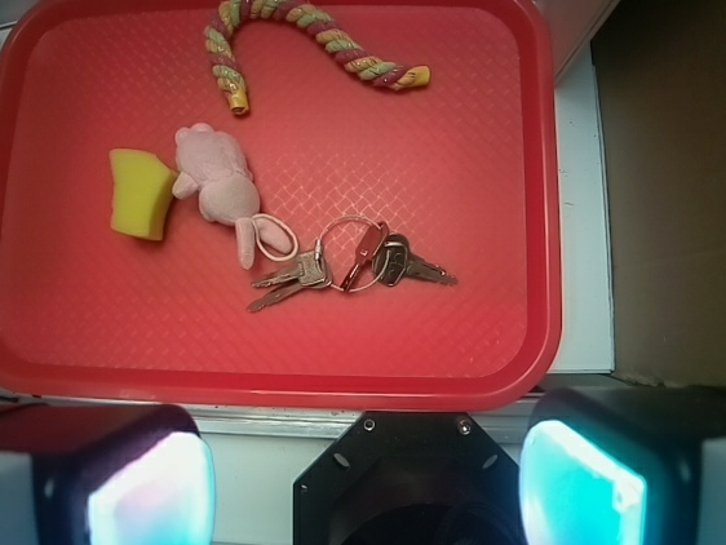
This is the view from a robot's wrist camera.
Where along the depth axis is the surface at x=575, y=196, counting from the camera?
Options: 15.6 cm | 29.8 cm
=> 29.8 cm
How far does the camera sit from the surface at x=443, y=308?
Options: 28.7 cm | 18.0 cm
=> 28.7 cm
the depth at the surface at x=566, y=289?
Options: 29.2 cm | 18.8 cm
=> 29.2 cm
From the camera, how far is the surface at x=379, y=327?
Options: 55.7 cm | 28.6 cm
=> 28.6 cm
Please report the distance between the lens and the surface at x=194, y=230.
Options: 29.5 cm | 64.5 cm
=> 29.5 cm
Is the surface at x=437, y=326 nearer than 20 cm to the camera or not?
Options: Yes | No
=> No
